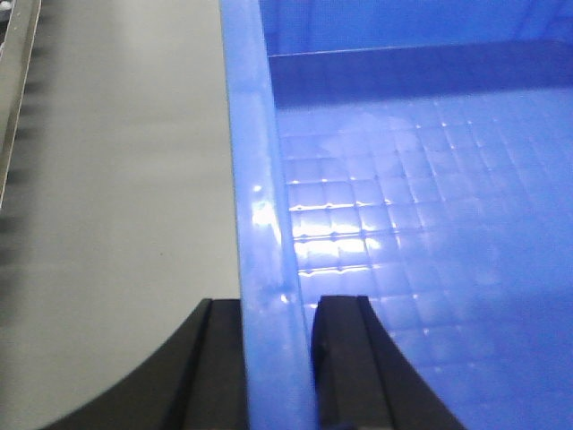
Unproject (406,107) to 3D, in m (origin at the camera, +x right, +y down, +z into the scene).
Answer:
(0.098, -0.066, 0.335)

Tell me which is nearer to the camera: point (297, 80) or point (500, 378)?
point (500, 378)

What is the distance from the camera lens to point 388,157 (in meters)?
0.310

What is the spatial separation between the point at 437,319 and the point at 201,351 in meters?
0.205

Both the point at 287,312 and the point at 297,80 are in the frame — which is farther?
the point at 297,80

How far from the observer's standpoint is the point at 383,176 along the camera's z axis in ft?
0.993

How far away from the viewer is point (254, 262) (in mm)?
116

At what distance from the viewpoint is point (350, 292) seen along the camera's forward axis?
0.266 m

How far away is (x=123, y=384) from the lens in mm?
75

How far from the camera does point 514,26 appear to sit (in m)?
0.363

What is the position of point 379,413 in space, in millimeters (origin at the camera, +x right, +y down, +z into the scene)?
(17, 35, 72)

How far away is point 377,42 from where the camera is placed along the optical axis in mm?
358

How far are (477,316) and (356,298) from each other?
19.0 cm

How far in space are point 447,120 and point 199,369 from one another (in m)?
0.300

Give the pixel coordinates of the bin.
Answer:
(412, 179)

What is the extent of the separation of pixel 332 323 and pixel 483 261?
21.3cm

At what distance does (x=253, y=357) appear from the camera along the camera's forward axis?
9.2cm

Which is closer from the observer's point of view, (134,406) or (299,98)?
(134,406)
